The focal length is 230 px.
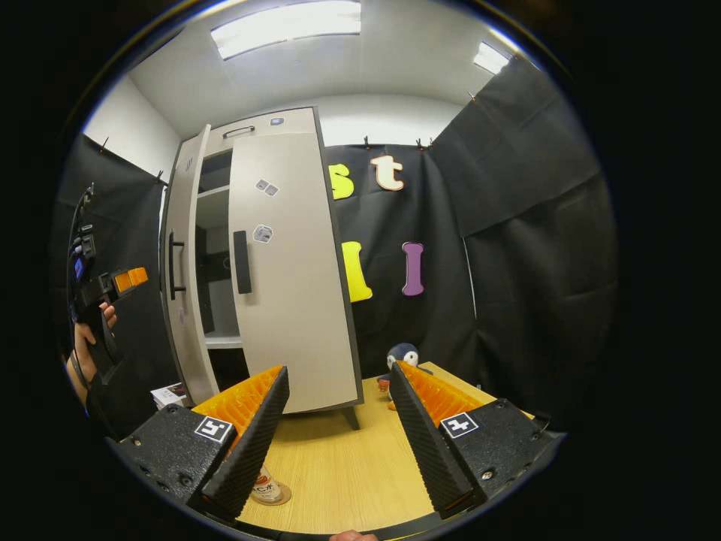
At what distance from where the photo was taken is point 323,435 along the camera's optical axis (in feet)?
1.493

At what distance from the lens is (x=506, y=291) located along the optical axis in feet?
3.076

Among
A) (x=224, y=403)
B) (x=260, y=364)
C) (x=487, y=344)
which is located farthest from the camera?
(x=487, y=344)

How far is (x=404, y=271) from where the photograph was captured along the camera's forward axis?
112.4 centimetres

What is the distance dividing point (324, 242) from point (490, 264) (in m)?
0.942

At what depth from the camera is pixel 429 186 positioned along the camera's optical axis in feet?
3.997

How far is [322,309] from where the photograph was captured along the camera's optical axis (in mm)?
447

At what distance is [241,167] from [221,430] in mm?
565

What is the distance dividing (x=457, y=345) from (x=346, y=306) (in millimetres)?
971

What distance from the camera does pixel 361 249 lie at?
1079mm

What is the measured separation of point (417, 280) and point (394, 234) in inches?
11.20

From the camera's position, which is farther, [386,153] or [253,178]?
[386,153]

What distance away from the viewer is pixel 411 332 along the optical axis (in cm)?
110.4

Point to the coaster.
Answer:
[284, 499]

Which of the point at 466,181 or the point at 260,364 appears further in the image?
the point at 466,181

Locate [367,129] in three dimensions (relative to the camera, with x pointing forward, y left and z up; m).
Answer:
(1.247, -0.092, 1.103)

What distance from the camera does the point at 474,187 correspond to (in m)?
1.011

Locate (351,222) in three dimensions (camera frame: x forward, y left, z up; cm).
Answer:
(109.7, 3.8, 26.6)
